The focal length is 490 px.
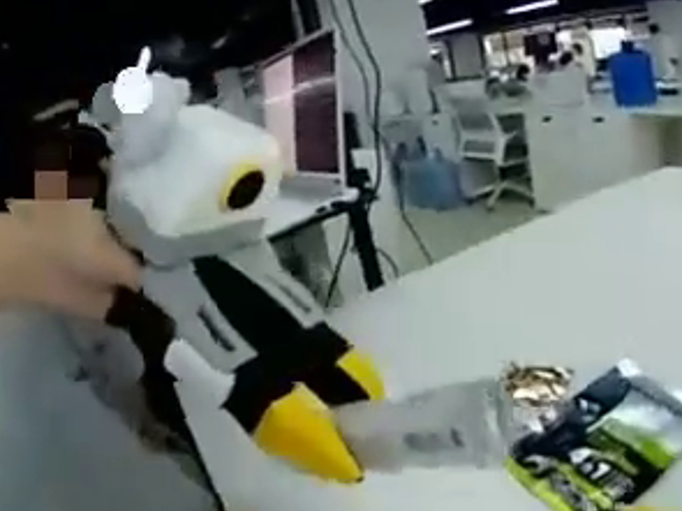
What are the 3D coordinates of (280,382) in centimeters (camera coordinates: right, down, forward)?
(-2.7, 5.4, 20.3)

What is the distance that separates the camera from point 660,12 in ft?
13.694

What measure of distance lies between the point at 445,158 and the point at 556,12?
2.788 metres

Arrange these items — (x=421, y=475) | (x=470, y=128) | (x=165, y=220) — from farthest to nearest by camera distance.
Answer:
(x=470, y=128) > (x=421, y=475) > (x=165, y=220)

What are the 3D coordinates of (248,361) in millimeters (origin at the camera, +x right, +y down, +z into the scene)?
(-41, 45, 205)

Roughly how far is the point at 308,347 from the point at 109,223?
122 mm

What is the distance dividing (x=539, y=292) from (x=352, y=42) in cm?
442.5

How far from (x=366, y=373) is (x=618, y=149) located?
8.813ft

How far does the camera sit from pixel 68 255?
0.740 ft

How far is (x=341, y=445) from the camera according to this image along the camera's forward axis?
7.65 inches

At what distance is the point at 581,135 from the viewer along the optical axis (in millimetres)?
2545

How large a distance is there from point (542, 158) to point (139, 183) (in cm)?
304.5

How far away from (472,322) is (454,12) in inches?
215.40

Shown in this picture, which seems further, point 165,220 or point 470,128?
point 470,128

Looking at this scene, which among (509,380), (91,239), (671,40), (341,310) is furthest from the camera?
(671,40)

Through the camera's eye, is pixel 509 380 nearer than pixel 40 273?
No

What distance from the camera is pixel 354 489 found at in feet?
1.105

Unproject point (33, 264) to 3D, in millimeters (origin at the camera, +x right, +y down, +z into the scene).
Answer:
(-169, 0, 226)

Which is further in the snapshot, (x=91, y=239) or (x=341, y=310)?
(x=341, y=310)

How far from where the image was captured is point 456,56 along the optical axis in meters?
5.225

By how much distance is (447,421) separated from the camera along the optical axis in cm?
17.2

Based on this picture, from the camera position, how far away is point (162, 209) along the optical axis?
201mm

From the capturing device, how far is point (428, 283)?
667 millimetres
